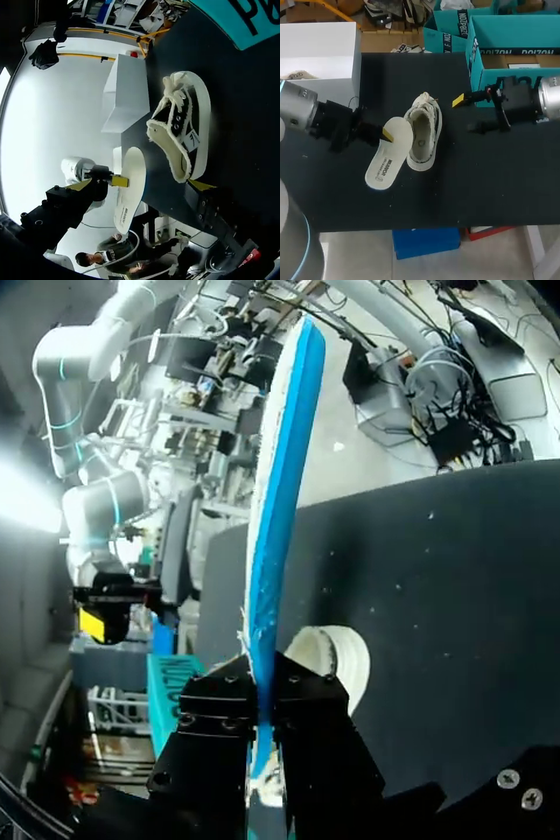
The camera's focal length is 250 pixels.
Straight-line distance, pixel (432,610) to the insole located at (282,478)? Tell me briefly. Roughly 0.6ft in a straight line.
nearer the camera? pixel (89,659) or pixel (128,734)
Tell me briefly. That would be pixel (89,659).
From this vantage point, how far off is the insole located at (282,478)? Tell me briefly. About 0.2ft.
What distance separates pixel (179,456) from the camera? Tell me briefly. Depth: 10.8ft.
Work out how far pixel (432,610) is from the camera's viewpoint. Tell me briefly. I'd estimate 0.6ft.
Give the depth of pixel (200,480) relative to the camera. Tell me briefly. Somewhere near 11.4ft.
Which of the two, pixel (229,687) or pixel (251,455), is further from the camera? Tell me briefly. It would be pixel (251,455).
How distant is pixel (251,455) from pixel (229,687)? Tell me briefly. Around 7.8ft, point to point.
